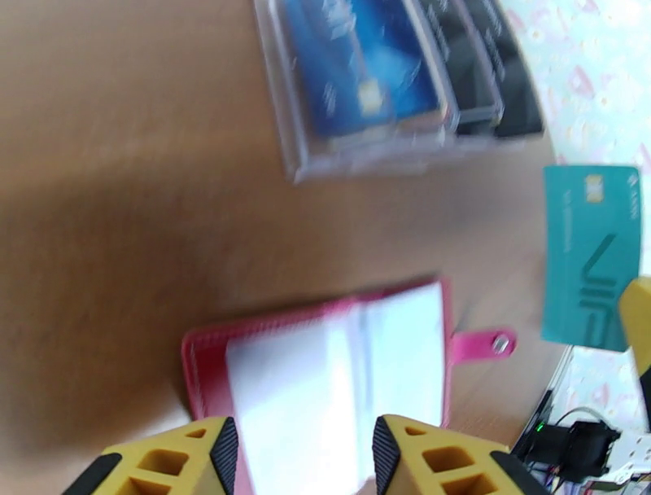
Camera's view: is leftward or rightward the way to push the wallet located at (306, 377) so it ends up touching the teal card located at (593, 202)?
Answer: rightward
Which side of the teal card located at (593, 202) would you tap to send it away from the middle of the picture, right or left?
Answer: left
